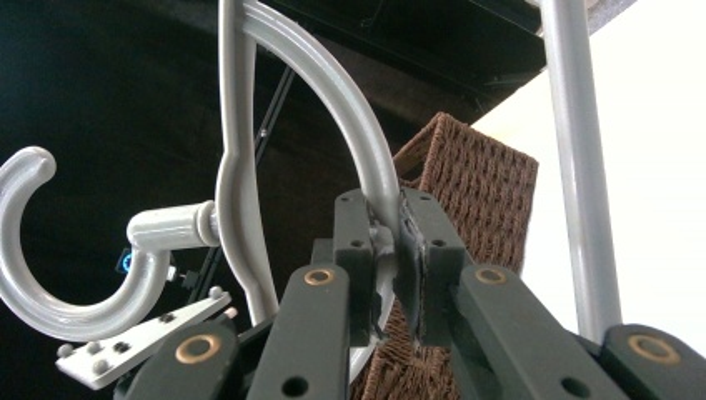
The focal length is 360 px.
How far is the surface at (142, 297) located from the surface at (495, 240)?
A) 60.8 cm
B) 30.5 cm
B
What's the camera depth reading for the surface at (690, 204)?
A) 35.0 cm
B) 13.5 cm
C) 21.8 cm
C
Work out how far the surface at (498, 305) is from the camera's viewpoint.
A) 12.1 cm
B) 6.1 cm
B
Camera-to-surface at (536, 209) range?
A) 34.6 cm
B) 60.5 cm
A
